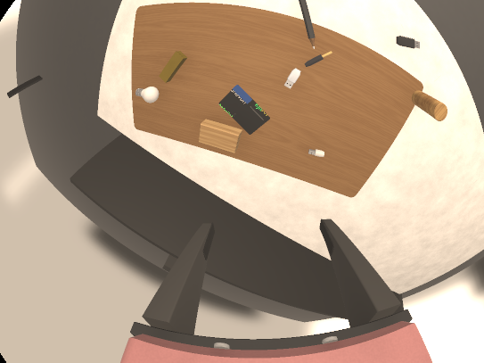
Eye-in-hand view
<question>How far from the camera would you say the plug at 292,78 is? Roughly is fine.</question>
<answer>Roughly 0.27m.</answer>
<question>How far ahead of your fingertips is the cylinder, counting only the way the gripper faces? Roughly is fine.</question>
<answer>Something like 0.12m.</answer>
<question>In the gripper's frame, what is the left/right and up/down move toward the plug at 292,78? Roughly is fine.</question>
<answer>Correction is 0.05m right and 0.12m up.</answer>
<question>what move, relative to the hand itself, reaches the plug at 316,59
Roughly is fine.</question>
<answer>Should be 0.08m right, 0.15m up and 0.20m forward.</answer>
<question>Would you say the block at 219,136 is less than 0.16m from the gripper's fingertips?</question>
<answer>no</answer>
<question>For the fingertips to meet the pencil, what sideways, vertical and forward/back shift is required? Roughly is fine.</question>
<answer>Head 0.07m right, 0.21m up and 0.18m forward.</answer>
